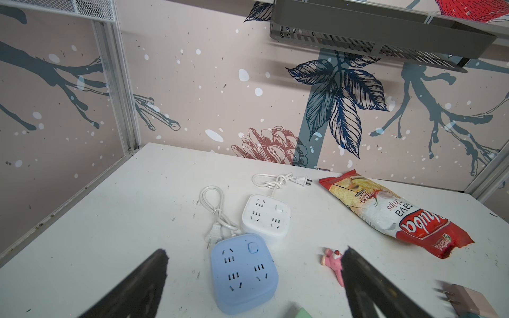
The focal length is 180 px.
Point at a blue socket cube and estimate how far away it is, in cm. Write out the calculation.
Position in the image: (244, 272)
Endpoints: (212, 282), (274, 263)
Size in pixels = sqrt((274 - 212)^2 + (282 - 263)^2) = 65 px
Physical size: about 10.0 cm
Distance = focal length * physical size / size in pixels = 180 * 10.0 / 65 = 27.7 cm
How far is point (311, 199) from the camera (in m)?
0.478
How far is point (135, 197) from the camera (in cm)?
40.3
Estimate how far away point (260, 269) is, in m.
0.282
